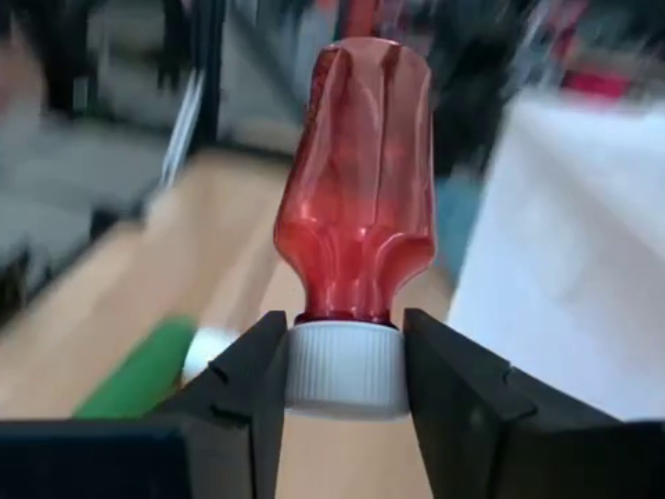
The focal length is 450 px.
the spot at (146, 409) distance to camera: 27.3 centimeters
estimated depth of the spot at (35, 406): 28.3 centimeters
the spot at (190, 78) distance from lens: 62.7 centimeters
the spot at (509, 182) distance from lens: 34.1 centimeters
